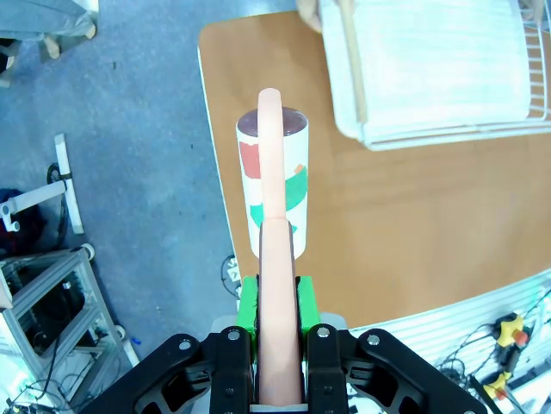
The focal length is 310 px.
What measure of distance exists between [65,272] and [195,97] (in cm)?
95.5

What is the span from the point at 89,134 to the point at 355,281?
1349 millimetres

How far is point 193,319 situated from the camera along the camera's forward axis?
1.54 metres

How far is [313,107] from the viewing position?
483mm

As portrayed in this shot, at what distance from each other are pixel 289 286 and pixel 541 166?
71.9 centimetres

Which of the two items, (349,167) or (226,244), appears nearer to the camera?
(349,167)

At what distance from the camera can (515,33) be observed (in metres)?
0.40

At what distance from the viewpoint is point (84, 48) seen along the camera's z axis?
1.16m

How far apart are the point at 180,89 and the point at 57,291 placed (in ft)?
3.62

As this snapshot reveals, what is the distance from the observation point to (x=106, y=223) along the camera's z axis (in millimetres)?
1392

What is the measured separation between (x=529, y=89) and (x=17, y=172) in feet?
6.94

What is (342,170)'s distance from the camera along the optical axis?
0.51 metres

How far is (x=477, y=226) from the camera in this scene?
0.54 meters

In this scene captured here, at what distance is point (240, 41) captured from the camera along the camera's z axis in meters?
0.45

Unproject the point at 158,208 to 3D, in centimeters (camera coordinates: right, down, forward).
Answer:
(-53.6, -1.6, 138.1)

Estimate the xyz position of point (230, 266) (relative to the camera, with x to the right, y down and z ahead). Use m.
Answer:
(-0.210, 0.262, 1.460)

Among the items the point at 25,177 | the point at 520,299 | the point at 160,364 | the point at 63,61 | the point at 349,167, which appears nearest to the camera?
the point at 160,364

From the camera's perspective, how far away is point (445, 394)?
0.230ft

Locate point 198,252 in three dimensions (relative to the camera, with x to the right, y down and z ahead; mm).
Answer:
(-361, 192, 1442)

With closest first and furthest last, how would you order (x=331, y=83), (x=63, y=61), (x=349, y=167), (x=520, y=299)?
(x=331, y=83)
(x=349, y=167)
(x=520, y=299)
(x=63, y=61)

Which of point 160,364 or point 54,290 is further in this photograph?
point 54,290

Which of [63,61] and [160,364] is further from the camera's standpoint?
[63,61]

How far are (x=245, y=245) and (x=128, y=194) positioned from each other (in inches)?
41.17
